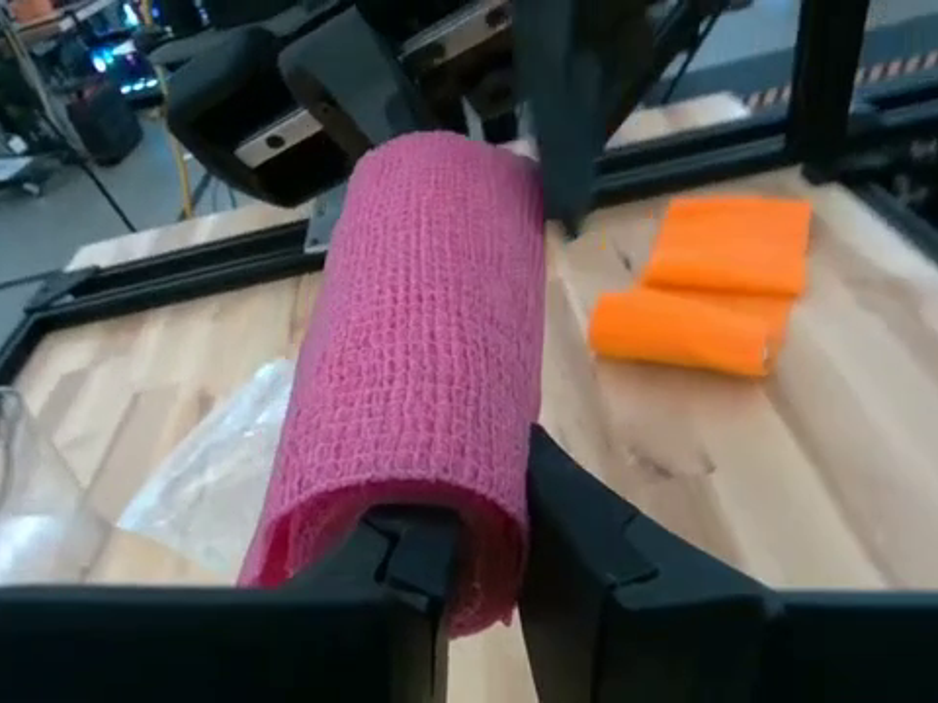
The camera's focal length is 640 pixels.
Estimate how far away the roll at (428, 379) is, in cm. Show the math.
Real size ≈ 3.9 cm
Endpoints: (302, 346), (538, 408)
Apparent size = √((538 - 302)² + (408 - 346)²) = 244 px
Depth = focal length × real size / apparent size = 640 × 3.9 / 244 = 10.2 cm
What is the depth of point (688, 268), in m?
0.45
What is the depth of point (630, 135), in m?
0.66
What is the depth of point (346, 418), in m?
0.09
